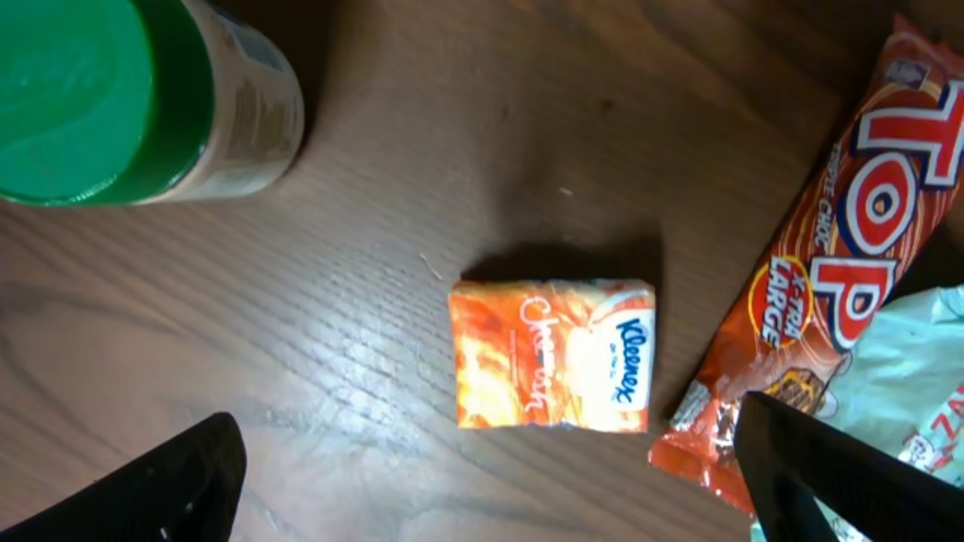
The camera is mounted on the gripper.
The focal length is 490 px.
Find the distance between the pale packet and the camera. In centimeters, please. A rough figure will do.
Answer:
16
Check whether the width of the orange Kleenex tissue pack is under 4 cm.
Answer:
no
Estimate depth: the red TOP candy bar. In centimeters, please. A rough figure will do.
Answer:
16
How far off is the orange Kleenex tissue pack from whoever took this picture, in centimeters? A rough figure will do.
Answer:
17
